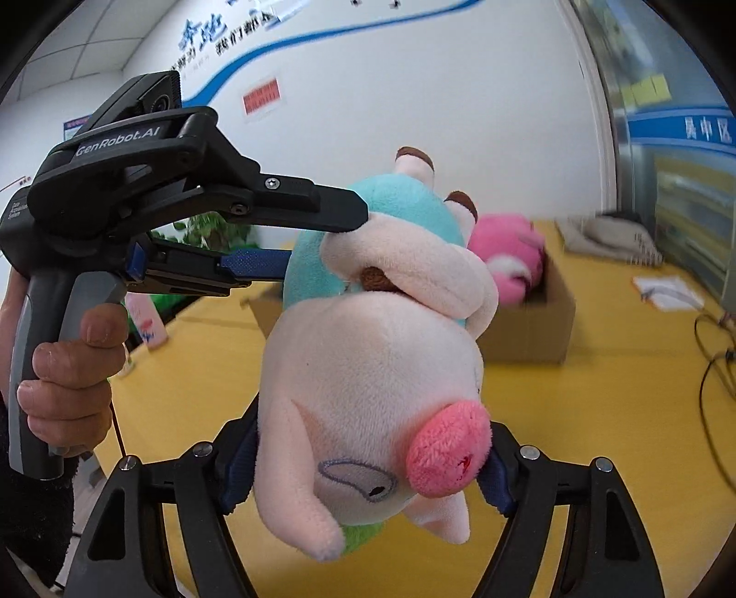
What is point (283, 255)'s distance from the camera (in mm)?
157

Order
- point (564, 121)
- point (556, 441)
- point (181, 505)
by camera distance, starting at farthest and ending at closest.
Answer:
1. point (564, 121)
2. point (556, 441)
3. point (181, 505)

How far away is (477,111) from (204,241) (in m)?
1.43

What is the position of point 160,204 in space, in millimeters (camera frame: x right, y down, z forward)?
(-72, -40, 75)

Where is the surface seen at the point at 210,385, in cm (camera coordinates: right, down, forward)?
(-23.9, 10.5, 38.3)

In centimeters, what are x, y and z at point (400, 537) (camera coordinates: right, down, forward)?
(2.7, 16.6, 16.4)

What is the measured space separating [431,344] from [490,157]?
1.04 meters

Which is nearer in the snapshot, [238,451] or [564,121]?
[238,451]

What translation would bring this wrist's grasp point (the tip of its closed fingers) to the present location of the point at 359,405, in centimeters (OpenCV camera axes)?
(-0.3, -1.2, -5.3)

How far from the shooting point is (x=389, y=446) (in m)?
0.08

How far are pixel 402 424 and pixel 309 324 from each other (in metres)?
0.04

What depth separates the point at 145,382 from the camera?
1.393 feet

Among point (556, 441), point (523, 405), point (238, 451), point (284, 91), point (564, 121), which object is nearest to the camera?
point (238, 451)

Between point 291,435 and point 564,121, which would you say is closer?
point 291,435

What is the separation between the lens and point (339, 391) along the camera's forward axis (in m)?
0.08

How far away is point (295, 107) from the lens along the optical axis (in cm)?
97.2

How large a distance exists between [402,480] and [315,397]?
39mm

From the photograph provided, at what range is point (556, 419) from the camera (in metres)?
0.22

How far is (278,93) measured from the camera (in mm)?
952

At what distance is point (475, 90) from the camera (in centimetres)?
70.3

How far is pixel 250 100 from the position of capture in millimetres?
1007

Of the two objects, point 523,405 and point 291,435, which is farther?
point 523,405

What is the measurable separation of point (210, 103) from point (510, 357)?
1805mm

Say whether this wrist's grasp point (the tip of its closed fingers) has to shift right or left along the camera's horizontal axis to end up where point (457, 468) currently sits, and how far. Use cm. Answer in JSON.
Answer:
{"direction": "right", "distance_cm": 2.5}

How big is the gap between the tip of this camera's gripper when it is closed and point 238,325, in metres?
0.50

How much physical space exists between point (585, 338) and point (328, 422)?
387 mm

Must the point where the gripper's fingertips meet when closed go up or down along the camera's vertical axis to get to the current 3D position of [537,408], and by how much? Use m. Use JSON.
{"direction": "down", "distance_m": 0.056}
